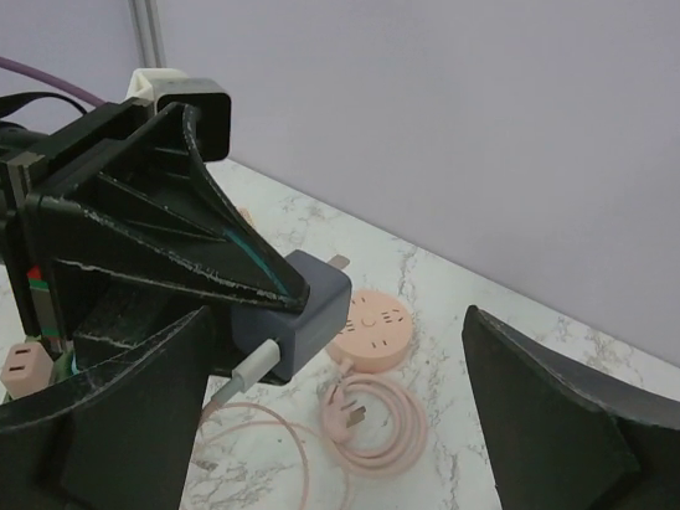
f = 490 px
1. please estimate depth for point (365, 46)
I need it in millimetres. Format: JSON
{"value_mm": 584}
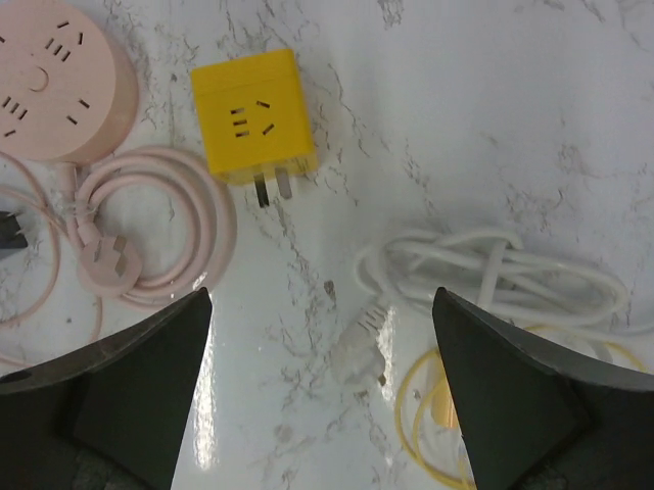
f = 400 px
2. please estimate depth for point (289, 111)
I need it in millimetres. Format: JSON
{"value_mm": 214}
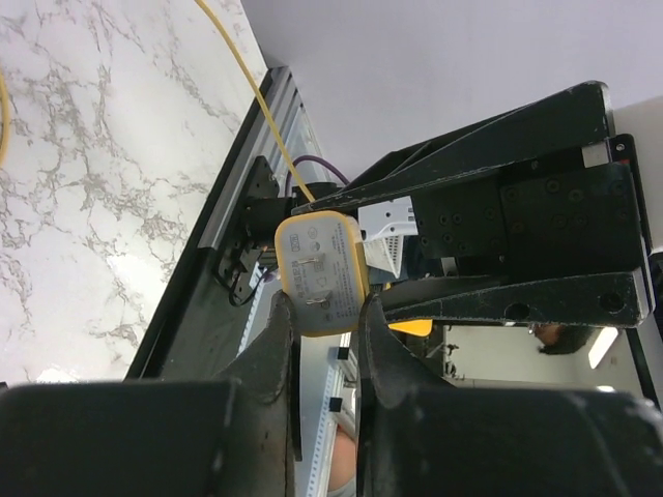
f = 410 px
3. please estimate depth for point (470, 19)
I need it in millimetres. Format: JSON
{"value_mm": 578}
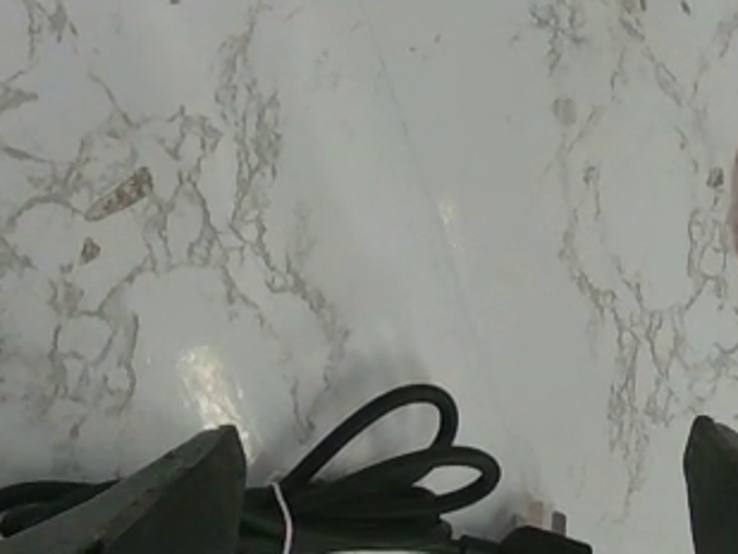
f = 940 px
4. please estimate depth for point (385, 182)
I need it in millimetres. Format: JSON
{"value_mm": 369}
